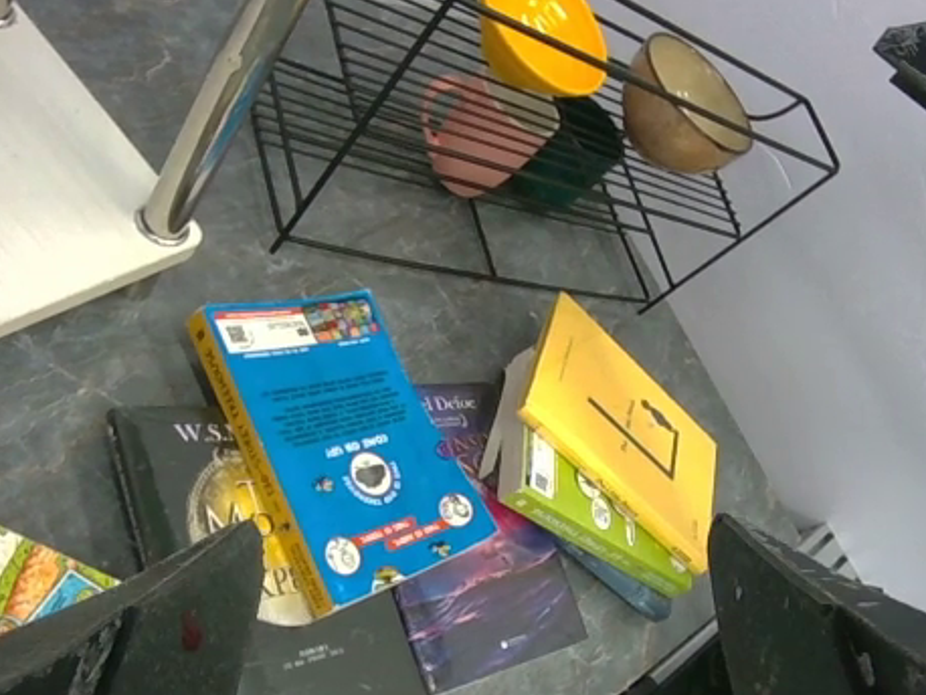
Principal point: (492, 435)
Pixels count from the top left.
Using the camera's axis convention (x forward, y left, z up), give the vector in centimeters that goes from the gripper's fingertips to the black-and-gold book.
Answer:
(29.4, 8.9, -12.2)
